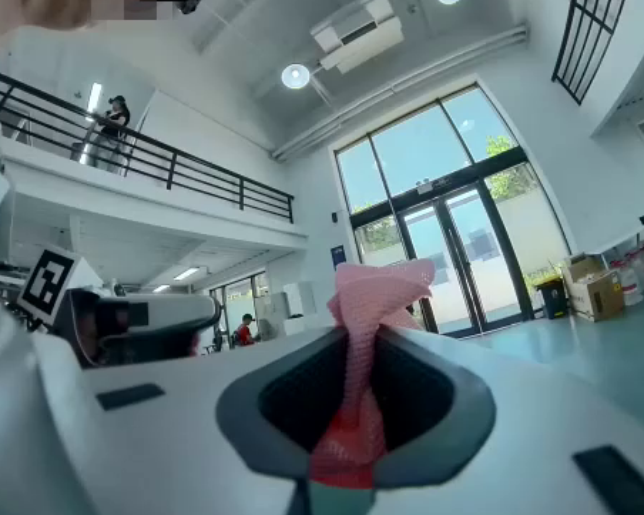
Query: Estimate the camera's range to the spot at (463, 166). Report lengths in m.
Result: 3.13 meters
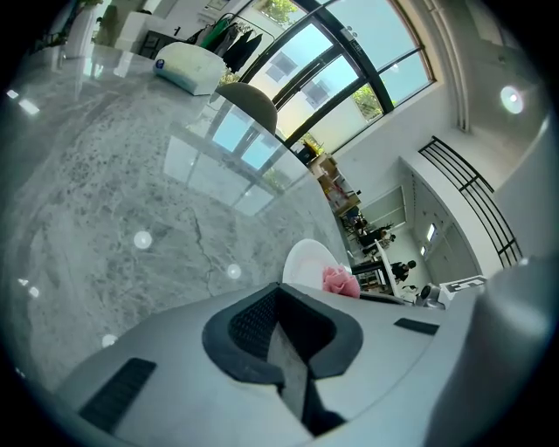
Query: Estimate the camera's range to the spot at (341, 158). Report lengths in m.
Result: 2.87 meters
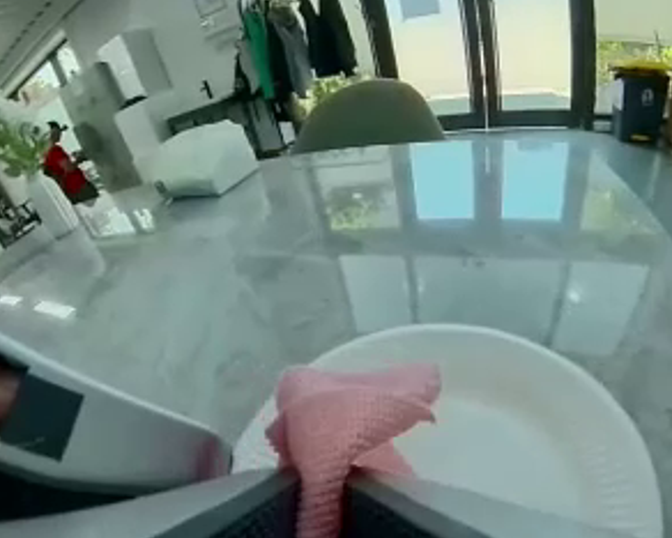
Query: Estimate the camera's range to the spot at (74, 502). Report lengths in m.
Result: 0.07 meters
